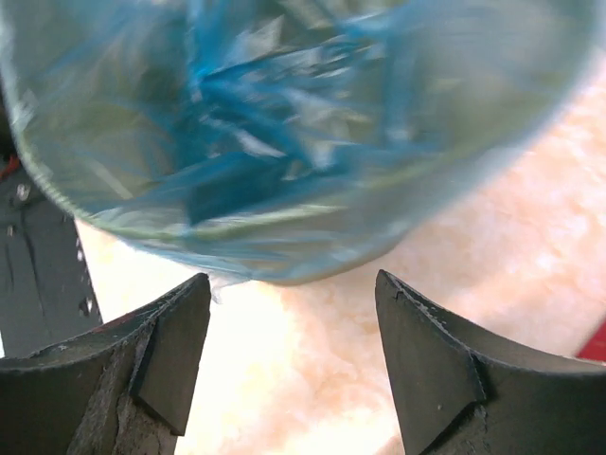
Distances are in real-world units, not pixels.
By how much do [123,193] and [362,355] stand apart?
1.010 feet

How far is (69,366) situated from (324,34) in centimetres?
20.9

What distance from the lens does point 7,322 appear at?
432 mm

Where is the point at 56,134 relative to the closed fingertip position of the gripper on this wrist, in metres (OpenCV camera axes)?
(-0.110, -0.065, 0.020)

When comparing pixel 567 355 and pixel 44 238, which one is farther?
pixel 44 238

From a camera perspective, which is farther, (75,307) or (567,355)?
(75,307)

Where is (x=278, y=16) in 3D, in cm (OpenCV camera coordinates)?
(-1.4, -12.2, 21.0)

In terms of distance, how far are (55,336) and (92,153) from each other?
34.9 centimetres

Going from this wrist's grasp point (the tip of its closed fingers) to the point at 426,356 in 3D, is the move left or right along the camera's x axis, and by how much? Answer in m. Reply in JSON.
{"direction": "right", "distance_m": 0.034}

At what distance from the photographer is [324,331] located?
0.404 meters

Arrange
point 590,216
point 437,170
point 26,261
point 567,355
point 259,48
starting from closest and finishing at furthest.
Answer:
point 437,170 → point 259,48 → point 567,355 → point 590,216 → point 26,261

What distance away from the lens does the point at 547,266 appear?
1.312 ft

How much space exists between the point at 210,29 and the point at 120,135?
0.082 metres

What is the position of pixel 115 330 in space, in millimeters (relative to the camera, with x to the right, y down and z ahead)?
(-45, 24, 88)

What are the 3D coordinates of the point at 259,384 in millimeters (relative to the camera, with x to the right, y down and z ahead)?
(-46, 164, 395)

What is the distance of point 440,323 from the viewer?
0.093 m

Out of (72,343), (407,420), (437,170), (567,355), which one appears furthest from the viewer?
(567,355)

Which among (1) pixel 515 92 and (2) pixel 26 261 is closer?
(1) pixel 515 92

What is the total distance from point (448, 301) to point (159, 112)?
33.8 centimetres

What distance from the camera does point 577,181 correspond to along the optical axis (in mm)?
422

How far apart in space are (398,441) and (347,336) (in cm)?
11.1

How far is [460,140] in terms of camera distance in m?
0.138

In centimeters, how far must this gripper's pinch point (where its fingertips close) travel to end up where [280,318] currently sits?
27.5

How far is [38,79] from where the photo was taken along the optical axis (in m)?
0.172

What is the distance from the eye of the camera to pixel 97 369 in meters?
0.063

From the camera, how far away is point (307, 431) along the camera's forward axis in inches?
14.87

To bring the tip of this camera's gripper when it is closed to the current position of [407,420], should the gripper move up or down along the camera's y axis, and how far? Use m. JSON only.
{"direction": "down", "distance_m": 0.035}
